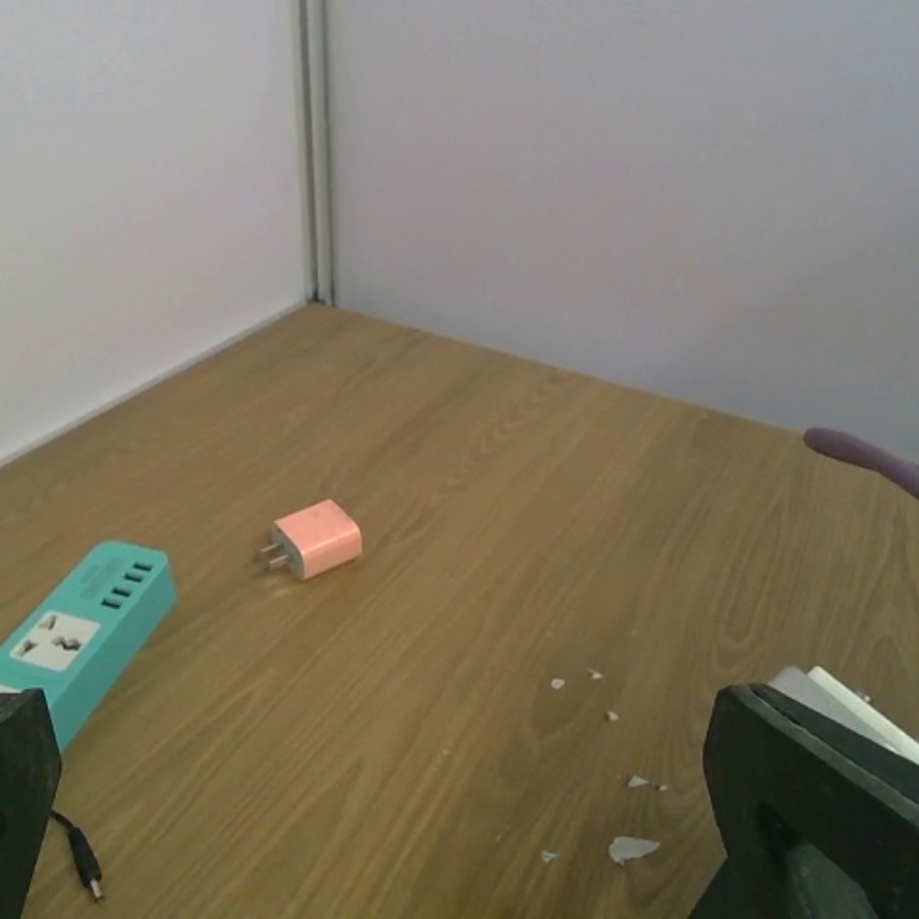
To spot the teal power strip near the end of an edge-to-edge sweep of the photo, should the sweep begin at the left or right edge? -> right
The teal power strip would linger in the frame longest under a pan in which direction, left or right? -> left
